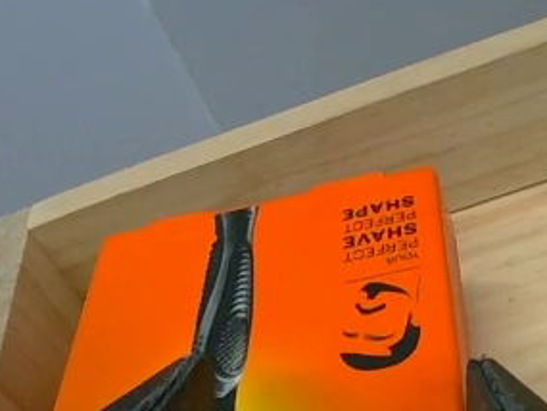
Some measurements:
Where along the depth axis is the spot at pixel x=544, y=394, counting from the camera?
19.5 centimetres
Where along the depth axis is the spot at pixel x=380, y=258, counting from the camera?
18.1 centimetres
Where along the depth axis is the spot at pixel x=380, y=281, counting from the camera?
17.6 centimetres
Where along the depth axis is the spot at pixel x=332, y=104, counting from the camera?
23.6 centimetres
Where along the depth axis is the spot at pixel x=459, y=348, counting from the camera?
15.5 centimetres
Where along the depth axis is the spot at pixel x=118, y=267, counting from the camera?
21.8 centimetres
